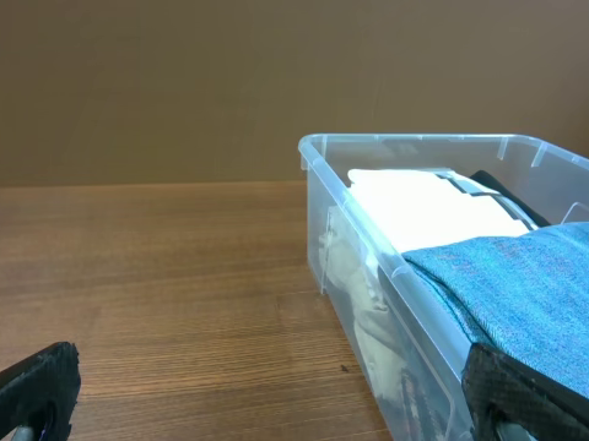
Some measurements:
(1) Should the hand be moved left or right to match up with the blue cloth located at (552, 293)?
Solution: The answer is right.
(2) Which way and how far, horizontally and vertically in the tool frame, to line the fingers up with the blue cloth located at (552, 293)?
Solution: Move 0.156 m to the right and 0.062 m down.
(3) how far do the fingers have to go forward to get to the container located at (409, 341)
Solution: The container located at (409, 341) is 0.096 m ahead.
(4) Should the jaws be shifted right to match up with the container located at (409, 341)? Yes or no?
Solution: yes
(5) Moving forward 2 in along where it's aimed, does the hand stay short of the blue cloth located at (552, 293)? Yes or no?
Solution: yes
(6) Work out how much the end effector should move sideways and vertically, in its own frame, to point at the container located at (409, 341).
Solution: The in-plane displacement from the gripper axis to the container located at (409, 341) amounts to 0.074 m to the right and 0.083 m down.
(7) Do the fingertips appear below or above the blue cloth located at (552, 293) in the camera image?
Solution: In the camera image, the fingertips are below the blue cloth located at (552, 293).
